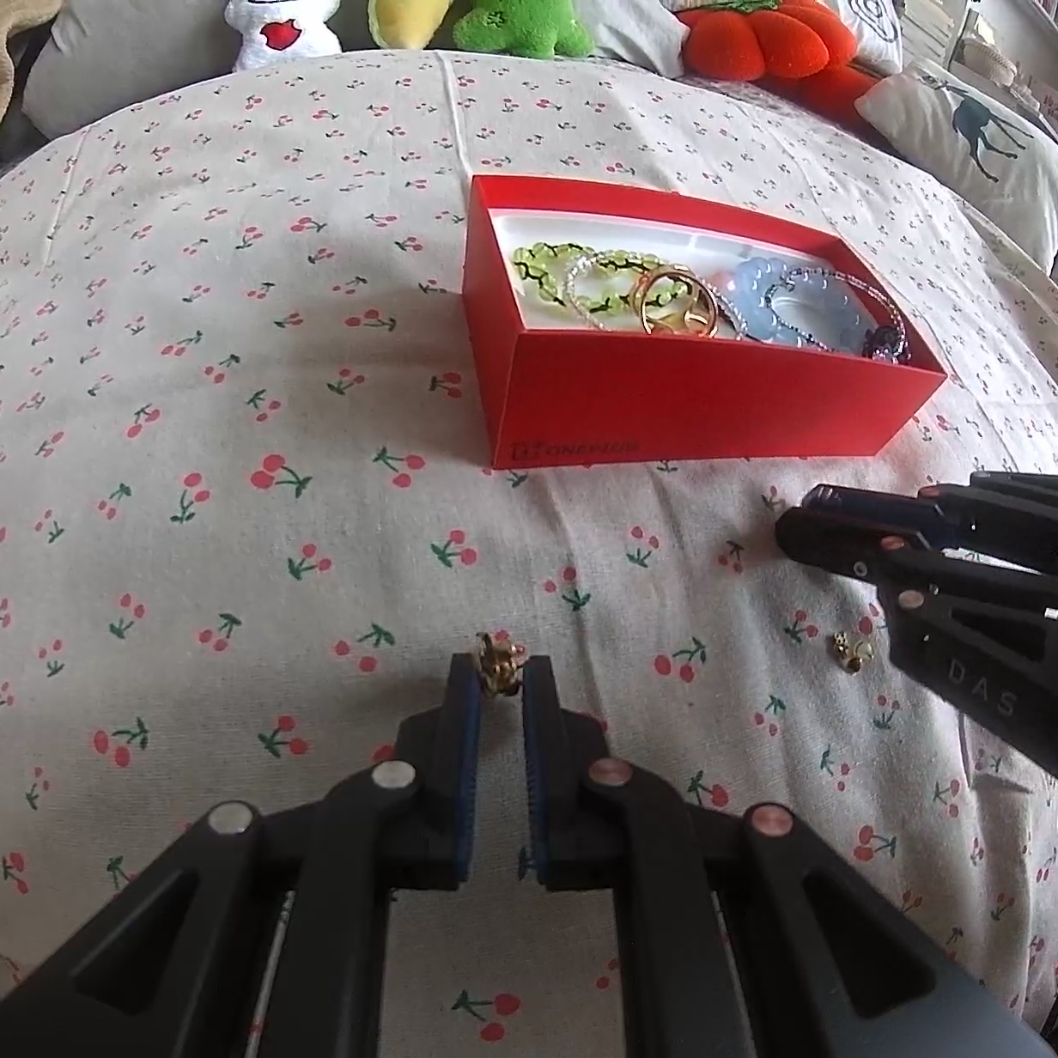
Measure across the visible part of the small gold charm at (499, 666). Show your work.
True size: about 1.4 cm
Endpoints: (497, 695), (502, 639)
Apparent size = sqrt((502 - 497)^2 + (695 - 639)^2) = 56 px
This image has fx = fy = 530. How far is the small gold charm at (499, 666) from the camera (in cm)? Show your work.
Depth = focal length * true size / apparent size = 530 * 1.4 / 56 = 13.2 cm
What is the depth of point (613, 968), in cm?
9.4
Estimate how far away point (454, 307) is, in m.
0.20
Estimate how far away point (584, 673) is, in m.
0.13
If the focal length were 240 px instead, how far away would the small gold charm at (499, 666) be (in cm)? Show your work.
Depth = focal length * true size / apparent size = 240 * 1.4 / 56 = 6.0 cm
